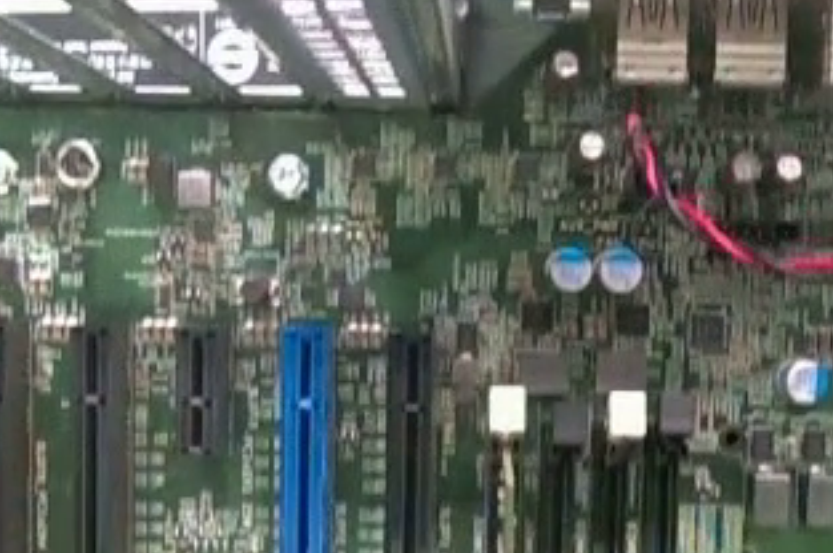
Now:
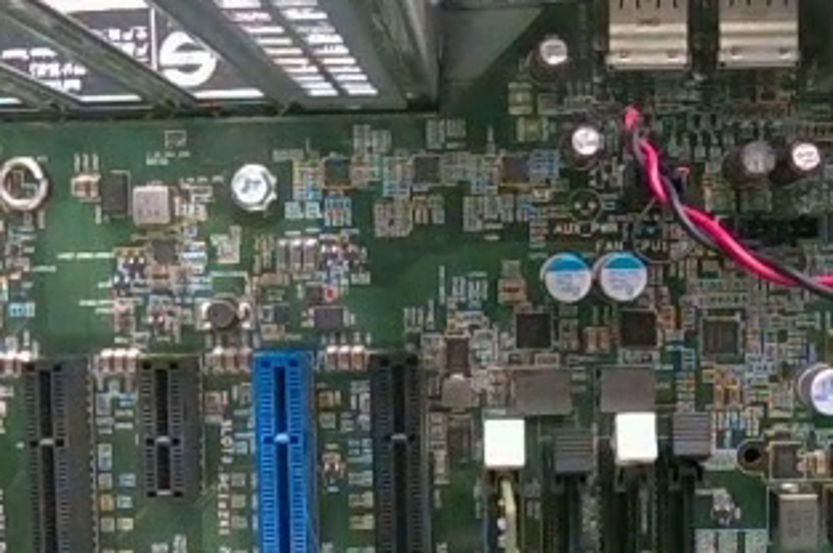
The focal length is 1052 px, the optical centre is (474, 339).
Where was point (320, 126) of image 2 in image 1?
[350, 123]
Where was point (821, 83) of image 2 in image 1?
[805, 102]
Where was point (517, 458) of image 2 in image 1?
[518, 425]
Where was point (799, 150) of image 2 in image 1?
[784, 162]
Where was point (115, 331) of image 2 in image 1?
[156, 302]
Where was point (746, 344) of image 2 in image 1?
[730, 337]
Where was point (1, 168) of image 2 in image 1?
[58, 150]
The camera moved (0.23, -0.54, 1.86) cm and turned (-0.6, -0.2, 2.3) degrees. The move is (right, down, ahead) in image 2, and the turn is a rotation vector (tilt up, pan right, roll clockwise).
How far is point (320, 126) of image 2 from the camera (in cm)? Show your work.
In image 1: (350, 123)
Lens distortion: small
Corrected for the turn = (350, 123) rotated by (0.6, 0.2, -2.3) degrees = (345, 117)
Parallax in x = 345 - 320 = 25 px
Pixels from centre = 345 - 474 = -129 px
Depth = (focal length * move right - pixels from centre * move ahead) / parallax = (1052 * 0.23 - (-129) * 1.86) / 25 = (241.96 - (-239.94)) / 25 = 481.9 / 25 = 19.3 cm
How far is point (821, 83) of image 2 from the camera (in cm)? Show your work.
In image 1: (805, 102)
Lens distortion: small
Corrected for the turn = (805, 102) rotated by (0.6, 0.2, -2.3) degrees = (800, 77)
Parallax in x = 800 - 821 = -21 px
Pixels from centre = 800 - 474 = 326 px
Depth = (focal length * move right - pixels from centre * move ahead) / parallax = (1052 * 0.23 - 326 * 1.86) / (-21) = (241.96 - 606.36) / (-21) = -364.4 / (-21) = 17.4 cm
